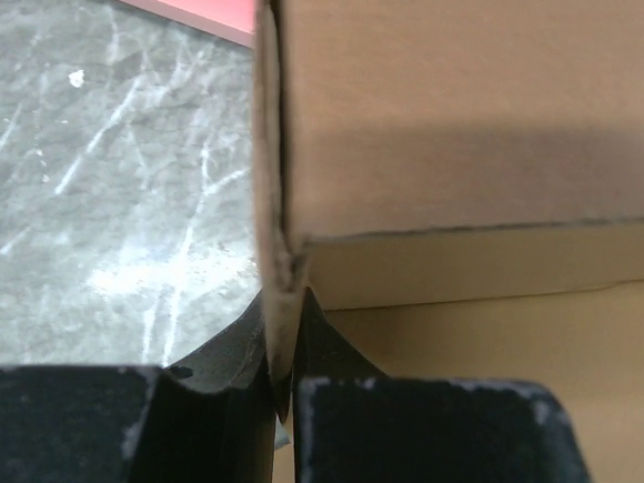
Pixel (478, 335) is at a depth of 221 mm.
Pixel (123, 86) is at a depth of 248 mm.
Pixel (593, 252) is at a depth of 199 mm.
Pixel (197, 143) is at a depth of 247 mm.
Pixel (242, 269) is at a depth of 240 mm.
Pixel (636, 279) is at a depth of 218 mm.
